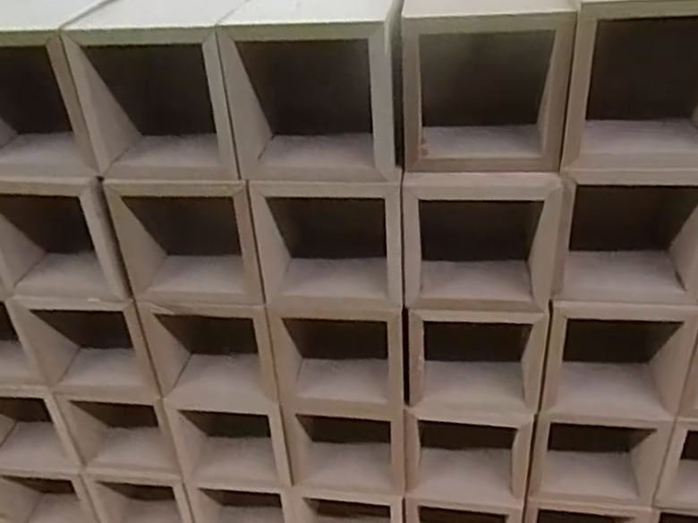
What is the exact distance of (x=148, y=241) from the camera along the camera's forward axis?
30.9 centimetres

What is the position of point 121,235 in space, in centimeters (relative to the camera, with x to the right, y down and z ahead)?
(-9.9, -1.1, 29.4)

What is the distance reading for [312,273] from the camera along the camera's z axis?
1.028ft

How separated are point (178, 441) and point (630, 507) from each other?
0.237 metres

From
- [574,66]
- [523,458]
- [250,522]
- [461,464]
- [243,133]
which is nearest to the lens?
[574,66]

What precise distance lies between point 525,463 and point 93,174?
0.244m

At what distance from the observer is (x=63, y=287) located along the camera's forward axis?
329 millimetres

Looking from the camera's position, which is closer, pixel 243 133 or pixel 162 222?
pixel 243 133

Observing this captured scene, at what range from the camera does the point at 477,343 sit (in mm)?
362

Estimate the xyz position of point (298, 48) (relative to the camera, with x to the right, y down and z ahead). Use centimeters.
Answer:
(-2.2, -9.1, 29.0)

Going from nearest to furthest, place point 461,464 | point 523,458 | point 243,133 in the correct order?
point 243,133 < point 523,458 < point 461,464

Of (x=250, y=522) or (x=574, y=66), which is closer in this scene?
(x=574, y=66)

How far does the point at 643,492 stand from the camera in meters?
0.339

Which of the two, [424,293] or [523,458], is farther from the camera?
[523,458]

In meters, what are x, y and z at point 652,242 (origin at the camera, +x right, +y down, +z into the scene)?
(0.140, -0.009, 0.311)

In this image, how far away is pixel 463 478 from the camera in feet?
1.201

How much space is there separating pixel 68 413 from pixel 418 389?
0.192 m

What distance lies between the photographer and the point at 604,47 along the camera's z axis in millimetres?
402

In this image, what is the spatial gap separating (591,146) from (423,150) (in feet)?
0.219

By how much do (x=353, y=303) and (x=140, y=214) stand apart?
10.6 cm

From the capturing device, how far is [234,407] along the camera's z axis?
0.346 meters

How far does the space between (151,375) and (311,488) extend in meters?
0.104

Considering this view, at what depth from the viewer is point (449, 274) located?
1.007 ft
